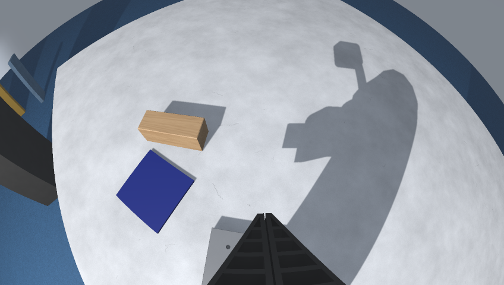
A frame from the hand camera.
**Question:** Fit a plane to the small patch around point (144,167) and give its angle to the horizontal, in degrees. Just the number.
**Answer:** 0

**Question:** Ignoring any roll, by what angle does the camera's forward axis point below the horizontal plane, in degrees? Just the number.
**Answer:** 62

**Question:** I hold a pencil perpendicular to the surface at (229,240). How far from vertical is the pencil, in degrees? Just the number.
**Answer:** 0

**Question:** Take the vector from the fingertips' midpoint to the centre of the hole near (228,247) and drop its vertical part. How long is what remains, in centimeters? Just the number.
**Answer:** 4

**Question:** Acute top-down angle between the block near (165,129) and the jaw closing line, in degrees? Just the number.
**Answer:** 10

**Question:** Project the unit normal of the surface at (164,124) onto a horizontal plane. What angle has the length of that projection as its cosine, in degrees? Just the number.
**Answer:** 90

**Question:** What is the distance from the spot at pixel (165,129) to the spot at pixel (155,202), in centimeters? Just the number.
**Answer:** 8

